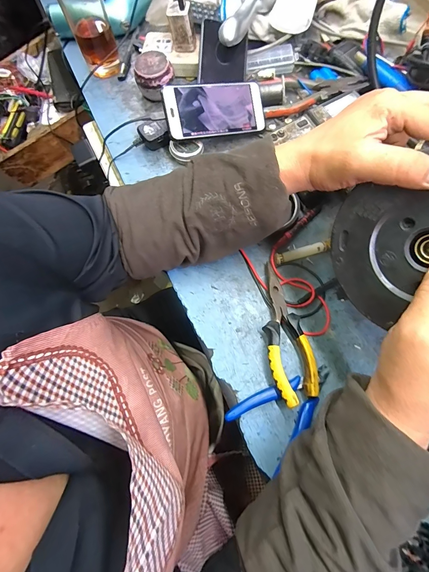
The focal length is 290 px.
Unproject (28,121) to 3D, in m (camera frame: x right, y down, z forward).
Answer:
(-0.417, -0.376, 0.630)

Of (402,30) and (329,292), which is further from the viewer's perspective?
(402,30)

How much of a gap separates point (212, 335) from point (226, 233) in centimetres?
12.9

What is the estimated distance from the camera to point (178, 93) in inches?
15.50

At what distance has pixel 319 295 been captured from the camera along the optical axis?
374 mm

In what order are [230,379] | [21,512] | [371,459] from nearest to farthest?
[21,512] < [371,459] < [230,379]

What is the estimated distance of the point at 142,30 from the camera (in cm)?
50.1

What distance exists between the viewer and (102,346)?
0.30 m

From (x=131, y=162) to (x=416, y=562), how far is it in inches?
21.95

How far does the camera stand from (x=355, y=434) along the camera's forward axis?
0.779ft

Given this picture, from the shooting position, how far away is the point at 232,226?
306 mm

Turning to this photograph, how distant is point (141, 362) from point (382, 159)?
1.093ft

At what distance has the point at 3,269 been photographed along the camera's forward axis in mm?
215

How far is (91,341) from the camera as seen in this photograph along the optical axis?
284mm

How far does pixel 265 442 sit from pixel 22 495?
0.22 meters

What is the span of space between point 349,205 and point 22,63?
0.81m

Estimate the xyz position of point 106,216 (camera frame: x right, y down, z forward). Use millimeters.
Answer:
(-115, -78, 311)

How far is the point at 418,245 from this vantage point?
0.23m

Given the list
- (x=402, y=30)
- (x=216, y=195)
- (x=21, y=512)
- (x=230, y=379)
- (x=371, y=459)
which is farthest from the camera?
(x=402, y=30)

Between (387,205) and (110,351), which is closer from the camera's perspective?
(387,205)

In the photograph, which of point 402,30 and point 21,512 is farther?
point 402,30

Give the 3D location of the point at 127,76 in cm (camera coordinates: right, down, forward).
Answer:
(-15.4, -37.9, 48.6)

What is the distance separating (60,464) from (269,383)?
0.707 ft
